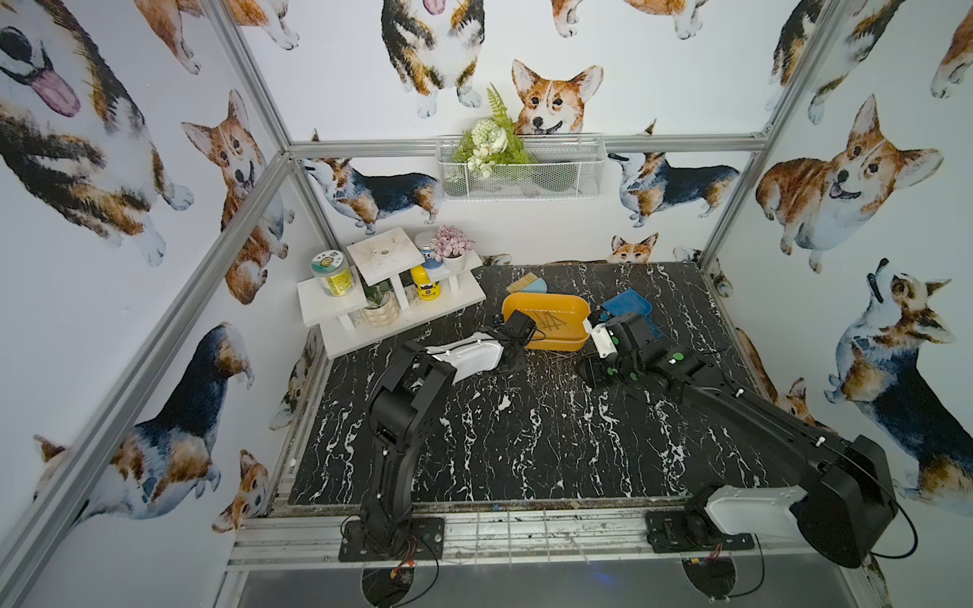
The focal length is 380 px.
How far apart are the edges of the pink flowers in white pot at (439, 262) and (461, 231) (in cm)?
9.5
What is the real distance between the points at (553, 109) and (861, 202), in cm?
65.6
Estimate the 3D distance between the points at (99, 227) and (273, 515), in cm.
63.4
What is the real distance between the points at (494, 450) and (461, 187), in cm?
61.7
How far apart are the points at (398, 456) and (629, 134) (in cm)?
89.8
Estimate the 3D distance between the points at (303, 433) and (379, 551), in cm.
37.2
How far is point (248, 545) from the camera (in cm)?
75.7
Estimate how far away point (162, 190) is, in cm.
60.6
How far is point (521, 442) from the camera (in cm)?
88.1
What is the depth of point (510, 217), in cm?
113.7
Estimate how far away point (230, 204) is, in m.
0.752
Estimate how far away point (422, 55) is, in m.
0.806
